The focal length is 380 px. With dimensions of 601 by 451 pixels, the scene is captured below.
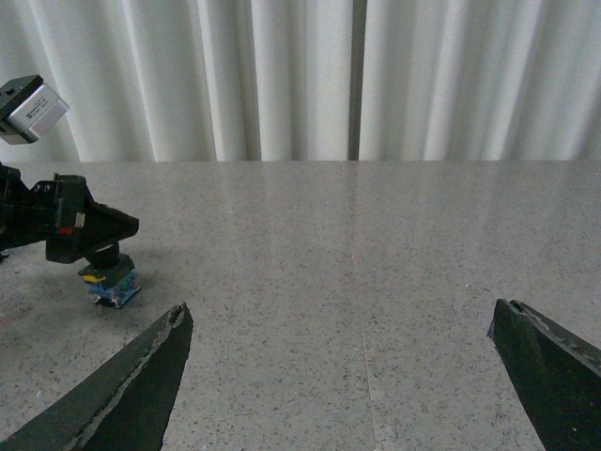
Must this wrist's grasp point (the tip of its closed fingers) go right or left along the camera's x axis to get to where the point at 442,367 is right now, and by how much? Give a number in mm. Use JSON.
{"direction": "right", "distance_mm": 99}

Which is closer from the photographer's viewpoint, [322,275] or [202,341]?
[202,341]

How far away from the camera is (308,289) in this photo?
1.190 ft

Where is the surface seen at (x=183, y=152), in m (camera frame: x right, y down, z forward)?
(-0.225, -0.148, 0.715)

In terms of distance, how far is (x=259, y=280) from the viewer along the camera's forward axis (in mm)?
377

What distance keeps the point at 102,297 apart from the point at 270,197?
271mm

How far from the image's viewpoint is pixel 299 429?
24.0 cm

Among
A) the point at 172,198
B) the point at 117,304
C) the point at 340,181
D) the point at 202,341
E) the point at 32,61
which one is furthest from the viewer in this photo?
the point at 32,61

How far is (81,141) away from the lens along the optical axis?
0.683m

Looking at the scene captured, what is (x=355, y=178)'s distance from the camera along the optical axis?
609 millimetres

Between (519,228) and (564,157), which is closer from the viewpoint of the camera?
(519,228)

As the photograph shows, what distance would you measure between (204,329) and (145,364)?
256 mm

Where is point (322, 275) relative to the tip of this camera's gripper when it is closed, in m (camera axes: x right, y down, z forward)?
(0.014, 0.024, 0.282)

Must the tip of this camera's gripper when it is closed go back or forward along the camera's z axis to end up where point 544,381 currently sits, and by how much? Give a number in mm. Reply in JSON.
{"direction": "back", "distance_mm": 18}

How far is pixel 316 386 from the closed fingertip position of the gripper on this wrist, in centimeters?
19.0

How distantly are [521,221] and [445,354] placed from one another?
278 mm

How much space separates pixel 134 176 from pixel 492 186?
0.579m

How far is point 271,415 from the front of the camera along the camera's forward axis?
0.816 ft

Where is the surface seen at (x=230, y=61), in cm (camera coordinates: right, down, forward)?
(-11.9, -28.4, 62.8)

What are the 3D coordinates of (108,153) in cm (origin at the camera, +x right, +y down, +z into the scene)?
(-36.9, -14.6, 71.2)

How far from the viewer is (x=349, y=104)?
2.190 feet

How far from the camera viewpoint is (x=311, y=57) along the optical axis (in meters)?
0.633

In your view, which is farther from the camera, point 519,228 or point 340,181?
point 340,181

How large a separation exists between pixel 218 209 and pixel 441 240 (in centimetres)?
29.4

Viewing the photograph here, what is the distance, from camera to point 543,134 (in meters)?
0.677

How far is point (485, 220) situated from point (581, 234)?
0.354 feet

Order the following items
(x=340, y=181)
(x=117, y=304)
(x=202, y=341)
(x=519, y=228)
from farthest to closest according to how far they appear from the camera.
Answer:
(x=340, y=181), (x=519, y=228), (x=117, y=304), (x=202, y=341)
